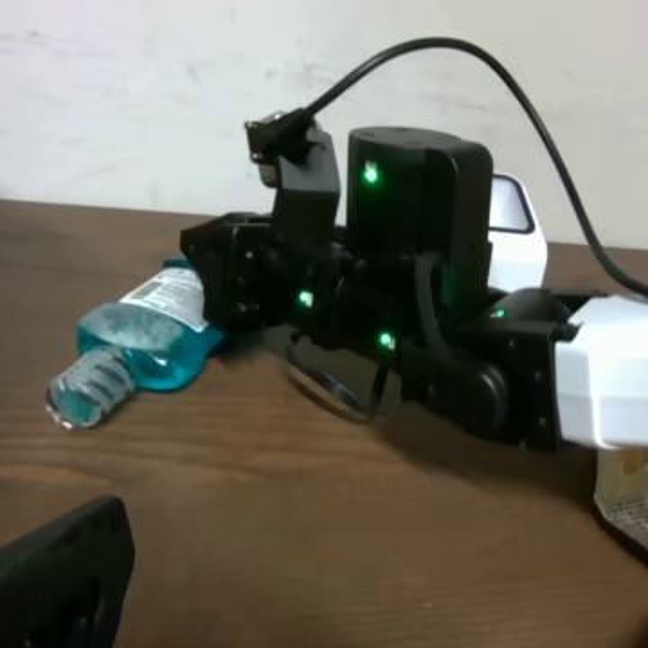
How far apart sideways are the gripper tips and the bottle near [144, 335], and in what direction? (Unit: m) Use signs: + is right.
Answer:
-0.158
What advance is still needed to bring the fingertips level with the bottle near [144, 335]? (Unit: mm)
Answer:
240
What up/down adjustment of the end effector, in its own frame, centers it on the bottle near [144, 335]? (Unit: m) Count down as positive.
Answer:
0.087
